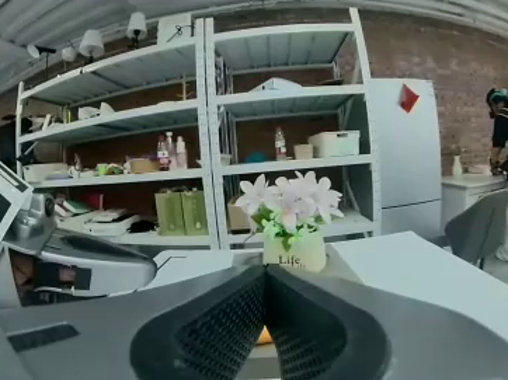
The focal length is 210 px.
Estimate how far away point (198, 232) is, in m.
1.262
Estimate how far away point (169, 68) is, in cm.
151.6
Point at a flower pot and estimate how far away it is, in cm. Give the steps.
Location: (306, 253)
Edge pixels: (262, 256), (324, 251)
Size in pixels = √((324 − 262)² + (256 − 251)²) = 62 px
Physical size ≈ 11.5 cm
Distance from the camera = focal length × physical size / size in pixels = 210 × 11.5 / 62 = 39.0 cm
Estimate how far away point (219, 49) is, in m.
1.375
